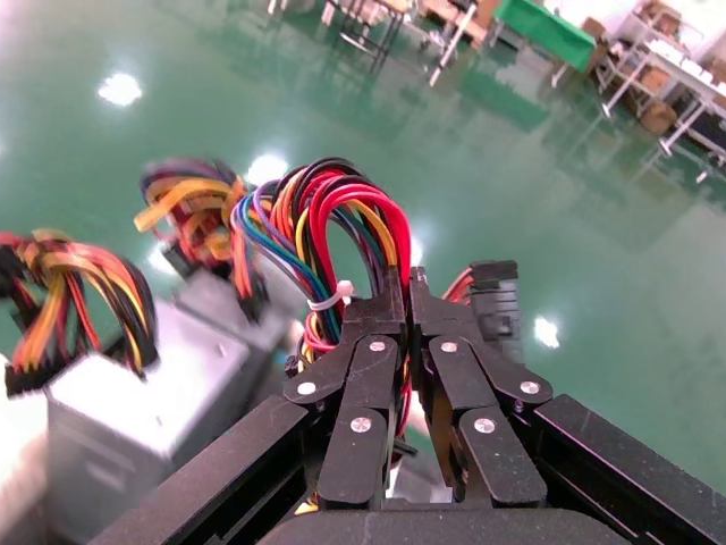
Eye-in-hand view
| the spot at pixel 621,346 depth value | 2.39 m |
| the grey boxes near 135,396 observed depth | 0.24 m |
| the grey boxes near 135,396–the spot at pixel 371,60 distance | 3.75 m |
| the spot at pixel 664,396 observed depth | 2.25 m |
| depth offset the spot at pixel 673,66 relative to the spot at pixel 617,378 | 2.49 m |
